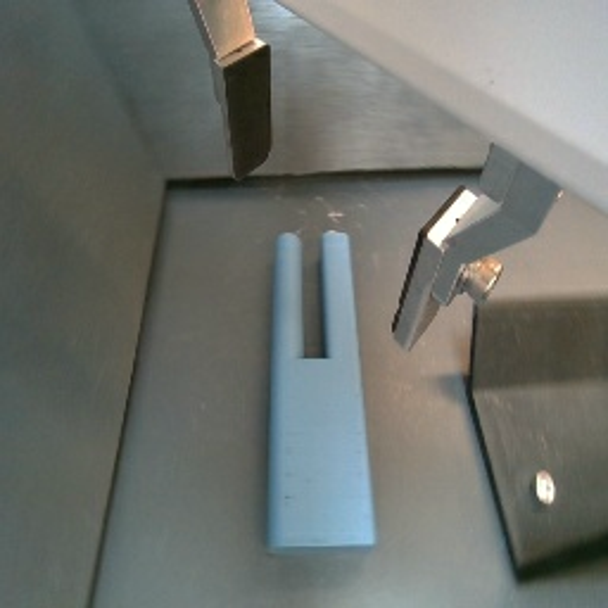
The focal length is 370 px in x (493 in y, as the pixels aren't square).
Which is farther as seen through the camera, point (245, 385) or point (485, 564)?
point (245, 385)

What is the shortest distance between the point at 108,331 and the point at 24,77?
0.423 feet

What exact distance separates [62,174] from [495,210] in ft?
0.786

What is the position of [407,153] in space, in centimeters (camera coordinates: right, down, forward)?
(9.0, -9.4, 30.2)

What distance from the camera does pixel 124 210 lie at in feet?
0.841

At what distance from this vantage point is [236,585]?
0.183 meters

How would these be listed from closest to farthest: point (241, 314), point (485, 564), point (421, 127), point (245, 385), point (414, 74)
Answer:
point (414, 74), point (485, 564), point (245, 385), point (241, 314), point (421, 127)

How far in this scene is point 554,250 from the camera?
0.280 metres

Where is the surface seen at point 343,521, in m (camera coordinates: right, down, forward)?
(0.022, 0.077, 0.177)

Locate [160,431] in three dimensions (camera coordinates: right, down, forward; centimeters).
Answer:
(-8.0, 5.5, 21.7)

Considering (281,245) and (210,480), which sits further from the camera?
(281,245)

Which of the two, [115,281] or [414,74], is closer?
[414,74]

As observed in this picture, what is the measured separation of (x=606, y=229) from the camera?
11.44 inches

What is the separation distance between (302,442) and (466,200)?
12.5 cm

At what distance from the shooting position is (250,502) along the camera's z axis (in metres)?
0.200

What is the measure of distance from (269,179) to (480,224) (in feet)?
0.759

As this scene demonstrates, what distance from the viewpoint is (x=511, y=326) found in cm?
21.4

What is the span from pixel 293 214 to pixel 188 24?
0.444ft

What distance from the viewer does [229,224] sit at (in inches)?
11.40

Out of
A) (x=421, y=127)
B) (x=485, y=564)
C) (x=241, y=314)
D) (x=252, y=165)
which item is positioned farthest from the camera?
(x=421, y=127)

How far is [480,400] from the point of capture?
0.219 meters

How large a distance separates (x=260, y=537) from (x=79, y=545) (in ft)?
0.284

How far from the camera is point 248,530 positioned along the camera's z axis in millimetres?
194
